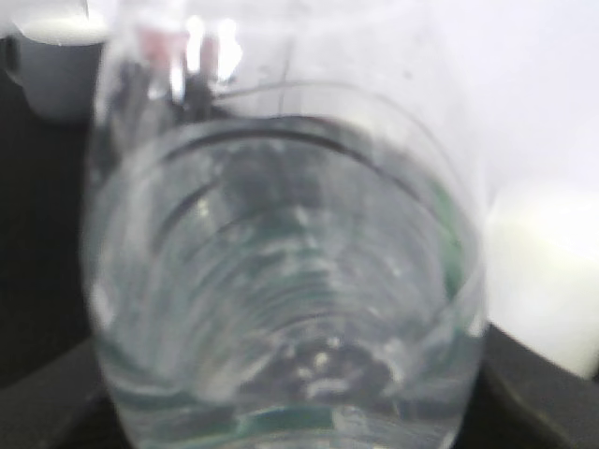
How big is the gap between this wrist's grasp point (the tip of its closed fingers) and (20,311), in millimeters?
213

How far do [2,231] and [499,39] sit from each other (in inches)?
15.06

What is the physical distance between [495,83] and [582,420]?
35.7 cm

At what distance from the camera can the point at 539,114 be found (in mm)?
353

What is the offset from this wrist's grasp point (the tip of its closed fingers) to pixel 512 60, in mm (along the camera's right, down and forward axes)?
(163, -139, 235)

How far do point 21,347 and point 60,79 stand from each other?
27.7 centimetres

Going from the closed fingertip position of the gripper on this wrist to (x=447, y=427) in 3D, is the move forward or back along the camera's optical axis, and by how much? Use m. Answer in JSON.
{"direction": "back", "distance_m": 0.030}

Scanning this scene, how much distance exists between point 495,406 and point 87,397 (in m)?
0.06

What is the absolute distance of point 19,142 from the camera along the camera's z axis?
0.38m

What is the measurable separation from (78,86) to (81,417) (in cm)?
43.7

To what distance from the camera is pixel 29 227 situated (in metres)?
0.31

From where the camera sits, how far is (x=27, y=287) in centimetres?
27.5

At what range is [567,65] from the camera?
13.00 inches

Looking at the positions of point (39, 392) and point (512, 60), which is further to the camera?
point (512, 60)

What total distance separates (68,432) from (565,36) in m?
0.37

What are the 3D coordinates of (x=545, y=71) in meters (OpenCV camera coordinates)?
(0.180, -0.100, 0.342)

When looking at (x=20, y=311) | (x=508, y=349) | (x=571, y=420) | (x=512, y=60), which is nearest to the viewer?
(x=571, y=420)

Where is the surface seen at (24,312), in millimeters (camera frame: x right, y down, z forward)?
(-156, 59, 261)

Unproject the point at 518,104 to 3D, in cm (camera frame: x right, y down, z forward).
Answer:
(17.0, -8.1, 36.2)

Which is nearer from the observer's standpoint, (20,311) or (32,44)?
(20,311)

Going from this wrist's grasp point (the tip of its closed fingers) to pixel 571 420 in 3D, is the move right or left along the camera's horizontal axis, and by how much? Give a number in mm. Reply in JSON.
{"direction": "right", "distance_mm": 35}

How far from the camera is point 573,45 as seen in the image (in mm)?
324

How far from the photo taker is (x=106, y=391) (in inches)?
2.69

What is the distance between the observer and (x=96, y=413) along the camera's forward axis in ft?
0.21

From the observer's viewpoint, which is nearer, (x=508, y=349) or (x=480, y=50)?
(x=508, y=349)

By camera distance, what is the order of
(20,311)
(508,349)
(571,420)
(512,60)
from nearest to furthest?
1. (571,420)
2. (508,349)
3. (20,311)
4. (512,60)

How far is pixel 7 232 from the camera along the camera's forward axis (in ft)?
1.00
